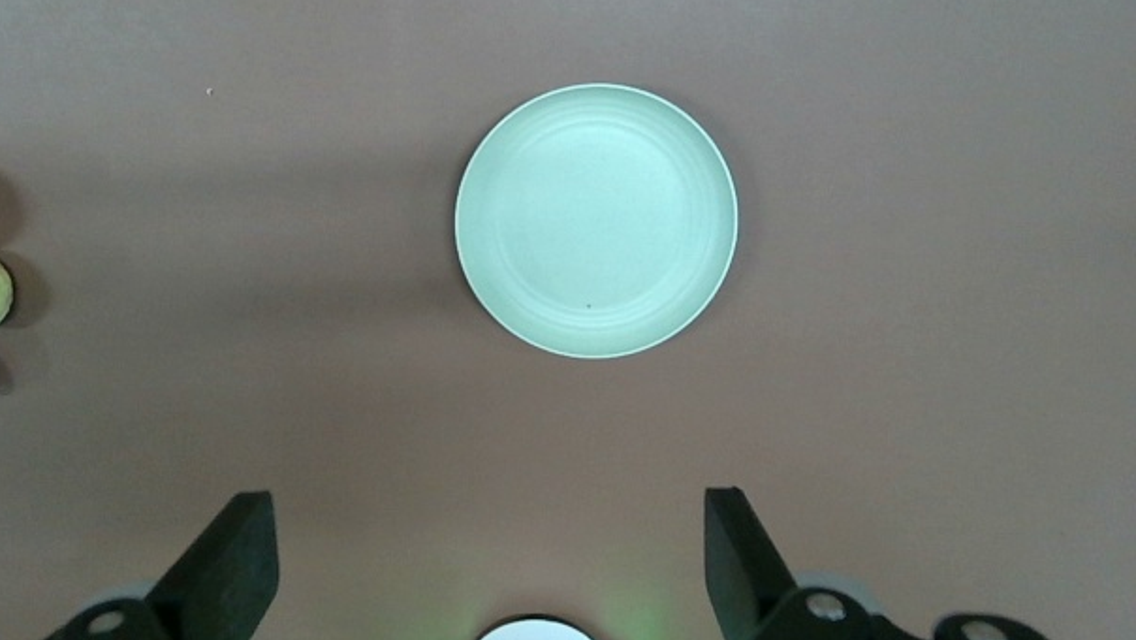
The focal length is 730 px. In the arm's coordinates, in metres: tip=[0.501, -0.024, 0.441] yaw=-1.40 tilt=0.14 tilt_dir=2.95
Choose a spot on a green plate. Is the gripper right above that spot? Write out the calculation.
Green plate: at (597, 219)
Going straight down, the gripper lands at: (546, 176)
Offset right in the picture ≈ 0.042 m
Offset up in the picture ≈ -0.036 m
Picture right, in the arm's axes = (cos(yaw), sin(yaw)) = (cos(-1.40), sin(-1.40)) = (0.170, -0.985)
Picture up, in the arm's axes = (-sin(yaw), cos(yaw)) = (0.985, 0.170)
Move = offset right * picture right + offset up * picture up = 0.042 * (0.170, -0.985) + (-0.036) * (0.985, 0.170) = (-0.028, -0.047) m
New position = tip + move = (0.501, -0.024) + (-0.028, -0.047) = (0.473, -0.071) m
Distance to move = sqrt((-0.028)^2 + (-0.047)^2) = 0.055 m
Lined up (within 0.02 m)? 0.055 >= 0.02, so no
